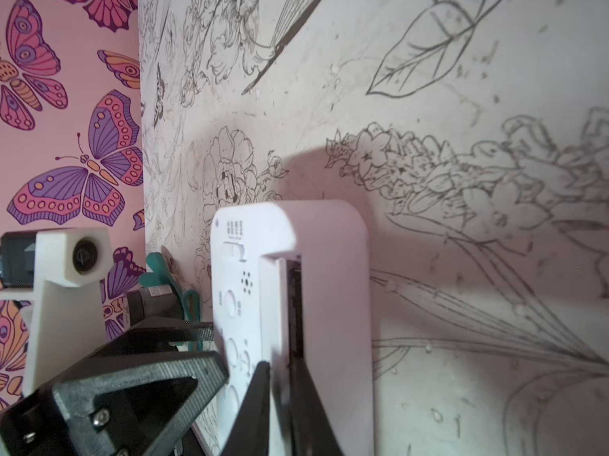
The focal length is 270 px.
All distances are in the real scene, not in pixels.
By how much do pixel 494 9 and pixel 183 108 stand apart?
0.31 m

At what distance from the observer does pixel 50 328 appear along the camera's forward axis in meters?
0.14

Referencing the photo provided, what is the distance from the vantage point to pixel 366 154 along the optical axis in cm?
12.5

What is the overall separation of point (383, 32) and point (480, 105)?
52mm

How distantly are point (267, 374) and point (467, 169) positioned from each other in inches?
3.63

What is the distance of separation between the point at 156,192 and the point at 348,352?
413 millimetres

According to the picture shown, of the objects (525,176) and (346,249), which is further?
(346,249)

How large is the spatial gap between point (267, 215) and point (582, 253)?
0.301 feet

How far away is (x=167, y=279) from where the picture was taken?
1.126 feet

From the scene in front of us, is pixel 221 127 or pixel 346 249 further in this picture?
pixel 221 127

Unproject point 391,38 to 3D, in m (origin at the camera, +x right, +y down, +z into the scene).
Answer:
(0.035, -0.073, 0.114)

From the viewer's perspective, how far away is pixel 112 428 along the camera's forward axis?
12.6 centimetres

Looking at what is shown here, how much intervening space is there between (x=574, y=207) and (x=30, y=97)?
706mm

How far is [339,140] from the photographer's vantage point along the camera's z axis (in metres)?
0.14

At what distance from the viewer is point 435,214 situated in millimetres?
104

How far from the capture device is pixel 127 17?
0.53m

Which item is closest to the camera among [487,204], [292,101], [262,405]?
[262,405]

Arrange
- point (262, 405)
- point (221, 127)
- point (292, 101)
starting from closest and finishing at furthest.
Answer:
point (262, 405)
point (292, 101)
point (221, 127)

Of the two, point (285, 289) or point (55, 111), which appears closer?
point (285, 289)

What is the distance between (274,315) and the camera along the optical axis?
9.7 cm

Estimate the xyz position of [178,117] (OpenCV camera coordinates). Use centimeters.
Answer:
(-15.9, -13.0, 31.9)

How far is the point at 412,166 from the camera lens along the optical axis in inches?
4.32

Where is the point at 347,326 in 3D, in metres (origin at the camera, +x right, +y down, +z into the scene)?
(0.017, 0.037, 0.111)
